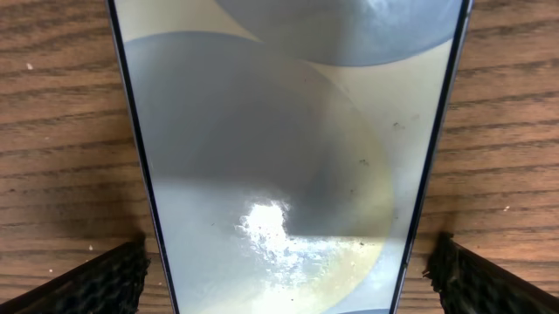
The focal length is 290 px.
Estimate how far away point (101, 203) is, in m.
0.088
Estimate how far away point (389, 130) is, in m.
0.077
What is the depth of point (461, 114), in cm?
7.6
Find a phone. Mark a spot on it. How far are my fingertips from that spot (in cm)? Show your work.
Where the fingertips would meet: pixel (277, 258), depth: about 9.5 cm
Phone: pixel (288, 131), depth: about 7.7 cm
Ahead = object depth - fingertip depth = 7.7 - 9.5 = -1.8 cm
Right of the fingertips: about 0.3 cm
Down from the fingertips: about -4.1 cm
Total distance = sqrt(ahead^2 + right^2 + down^2) = sqrt((-1.8)^2 + 0.3^2 + (-4.1)^2) = 4.5 cm
